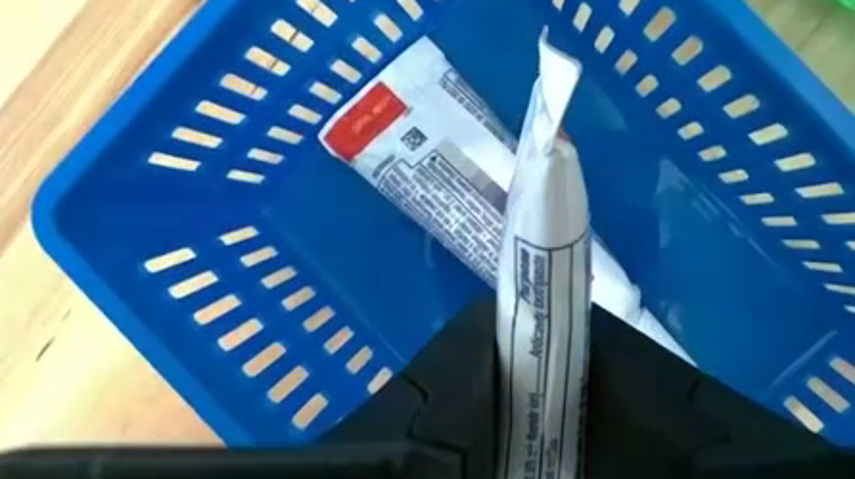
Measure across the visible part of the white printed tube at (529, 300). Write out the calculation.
Actual size ≈ 1.2 cm
Opposite edges: (496, 299), (588, 302)
Apparent size = √((588 − 496)² + (302 − 299)²) = 92 px
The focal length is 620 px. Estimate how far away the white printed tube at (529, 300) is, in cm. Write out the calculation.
Distance from the camera = focal length × actual size ÷ apparent size = 620 × 1.2 ÷ 92 = 8.1 cm
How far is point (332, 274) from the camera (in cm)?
15.9
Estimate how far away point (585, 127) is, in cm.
15.1
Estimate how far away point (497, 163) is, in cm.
14.3
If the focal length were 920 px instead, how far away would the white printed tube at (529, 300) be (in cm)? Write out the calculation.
Distance from the camera = focal length × actual size ÷ apparent size = 920 × 1.2 ÷ 92 = 12.0 cm
